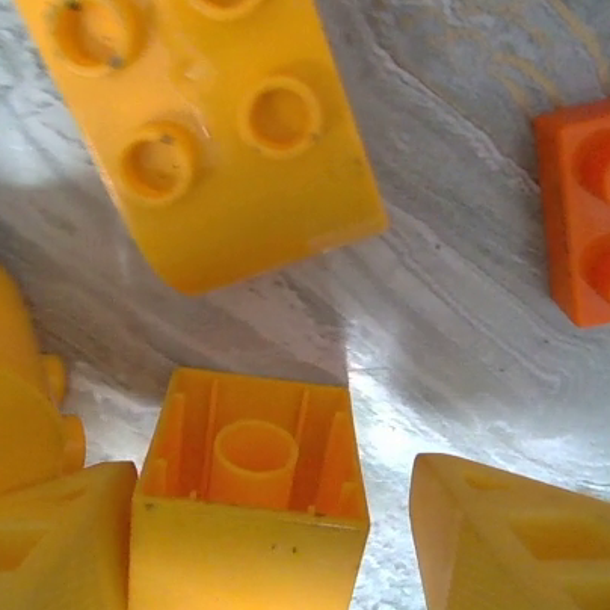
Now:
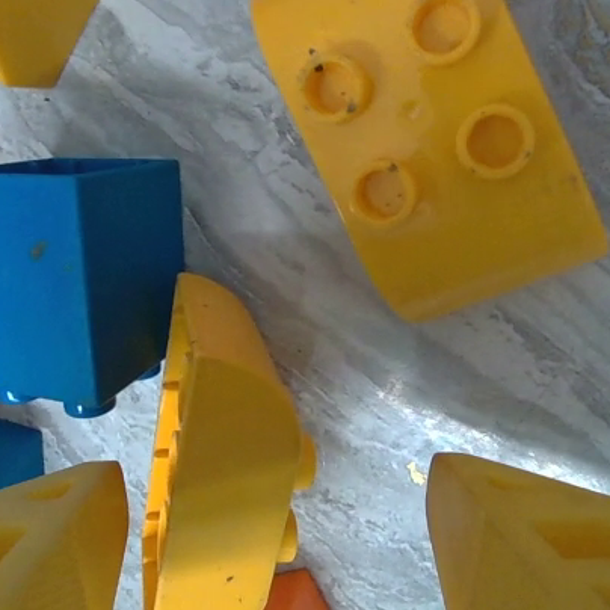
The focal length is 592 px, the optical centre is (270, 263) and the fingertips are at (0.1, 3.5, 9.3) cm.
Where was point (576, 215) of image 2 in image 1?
[358, 197]
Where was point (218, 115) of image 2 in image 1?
out of view
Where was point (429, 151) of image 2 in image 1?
[208, 122]
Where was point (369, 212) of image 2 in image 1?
[140, 187]
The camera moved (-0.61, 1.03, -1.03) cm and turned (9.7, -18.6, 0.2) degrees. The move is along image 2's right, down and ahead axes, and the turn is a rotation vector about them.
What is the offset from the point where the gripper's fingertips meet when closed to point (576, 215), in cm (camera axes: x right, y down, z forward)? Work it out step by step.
In image 1: (358, 197)
Lens distortion: small
Corrected for the turn = (358, 197) rotated by (-9.7, 18.6, -0.2) degrees = (572, 296)
Disparity in y = 296 - 215 = 81 px
Pixels from centre = 296 - 263 = 33 px
Depth = (focal length · move down - pixels from centre · move ahead) / disparity = (592 · 1.03 - 33 · (-1.03)) / 81 = (609.76 - (-33.99)) / 81 = 643.75 / 81 = 7.9 cm
Right of the camera = (x - centre x) · depth / focal length = (576 - 270) · 7.9 / 592 = 4.1 cm
Down from the camera = (y - centre y) · depth / focal length = (215 - 263) · 7.9 / 592 = -0.6 cm
Offset = (right, down, depth) - fingertips = (4.1, -0.6, 7.9) - (0.1, 3.5, 9.3) = (4.0, -4.1, -1.4) cm
Between the fingers? no
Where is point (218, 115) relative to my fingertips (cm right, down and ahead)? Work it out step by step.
In image 1: out of view, so can't triangulate
Depth ≈ 11.1 cm
Right of the camera = (x - centre x) · depth / focal length = (218 - 270) · 11.1 / 592 = -1.0 cm
Down from the camera = (y - centre y) · depth / focal length = (115 - 263) · 11.1 / 592 = -2.8 cm
Offset = (right, down, depth) - fingertips = (-1.0, -2.8, 11.1) - (0.1, 3.5, 9.3) = (-1.1, -6.3, 1.8) cm
Between the fingers? no
